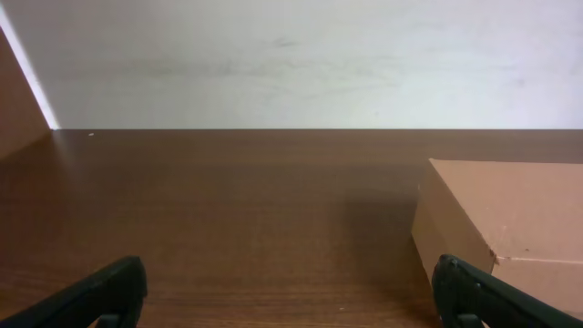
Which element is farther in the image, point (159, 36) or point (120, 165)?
point (159, 36)

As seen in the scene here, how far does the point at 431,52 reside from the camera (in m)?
0.546

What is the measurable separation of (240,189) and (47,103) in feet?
1.699

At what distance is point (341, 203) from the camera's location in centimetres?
40.5

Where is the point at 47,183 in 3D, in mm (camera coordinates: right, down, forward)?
(-388, 30, 464)

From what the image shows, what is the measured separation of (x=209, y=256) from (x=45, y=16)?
1.859ft

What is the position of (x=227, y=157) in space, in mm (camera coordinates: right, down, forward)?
(-116, -14, 529)

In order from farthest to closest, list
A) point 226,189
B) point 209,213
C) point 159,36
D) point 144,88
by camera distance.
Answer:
1. point 144,88
2. point 159,36
3. point 226,189
4. point 209,213

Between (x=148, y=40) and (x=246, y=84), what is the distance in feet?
0.649

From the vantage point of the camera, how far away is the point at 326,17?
0.523 meters

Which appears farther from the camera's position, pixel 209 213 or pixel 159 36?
pixel 159 36

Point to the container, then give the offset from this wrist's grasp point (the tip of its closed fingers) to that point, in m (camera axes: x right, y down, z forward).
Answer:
[510,219], offset (0.159, 0.005, 0.116)

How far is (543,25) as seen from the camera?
1.692ft

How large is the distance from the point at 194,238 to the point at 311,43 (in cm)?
39.9

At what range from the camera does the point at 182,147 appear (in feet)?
1.856

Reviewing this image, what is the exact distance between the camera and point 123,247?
341 mm

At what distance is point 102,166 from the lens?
508 millimetres

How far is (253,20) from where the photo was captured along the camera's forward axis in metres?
0.531
